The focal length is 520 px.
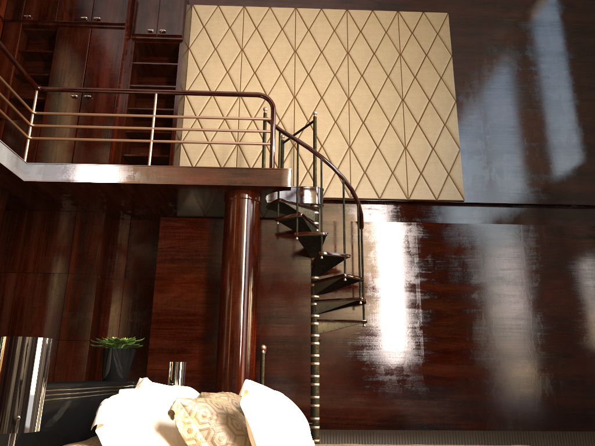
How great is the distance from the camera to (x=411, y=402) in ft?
14.1

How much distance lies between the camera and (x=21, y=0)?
5.38 meters

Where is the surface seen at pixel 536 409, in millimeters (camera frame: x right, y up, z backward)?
(2001, -1559, -4313)

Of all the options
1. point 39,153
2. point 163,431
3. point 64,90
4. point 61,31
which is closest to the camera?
point 163,431

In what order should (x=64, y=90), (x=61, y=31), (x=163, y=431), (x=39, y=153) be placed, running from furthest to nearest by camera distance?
1. (x=61, y=31)
2. (x=39, y=153)
3. (x=64, y=90)
4. (x=163, y=431)

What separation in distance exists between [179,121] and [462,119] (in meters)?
3.10

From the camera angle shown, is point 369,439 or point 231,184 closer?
point 231,184

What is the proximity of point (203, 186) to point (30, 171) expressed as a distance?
142cm

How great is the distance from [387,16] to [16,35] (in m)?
4.04

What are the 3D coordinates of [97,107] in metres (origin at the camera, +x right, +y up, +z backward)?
(-1.98, 1.14, -5.11)

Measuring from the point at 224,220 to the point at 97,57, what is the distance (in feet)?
7.77

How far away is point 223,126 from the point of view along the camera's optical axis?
18.3ft

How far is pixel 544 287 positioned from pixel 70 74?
4.99 meters

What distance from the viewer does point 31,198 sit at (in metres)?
4.63

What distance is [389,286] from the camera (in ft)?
15.0

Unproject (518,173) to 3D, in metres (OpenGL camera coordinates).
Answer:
(2.38, 0.53, -5.57)

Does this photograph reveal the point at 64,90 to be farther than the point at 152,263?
No

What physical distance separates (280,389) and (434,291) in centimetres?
159

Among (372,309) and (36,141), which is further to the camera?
(36,141)

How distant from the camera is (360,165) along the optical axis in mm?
5515

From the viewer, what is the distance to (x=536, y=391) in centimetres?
435

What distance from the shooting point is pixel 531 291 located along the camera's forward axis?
15.1 ft

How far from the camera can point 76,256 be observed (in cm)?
487
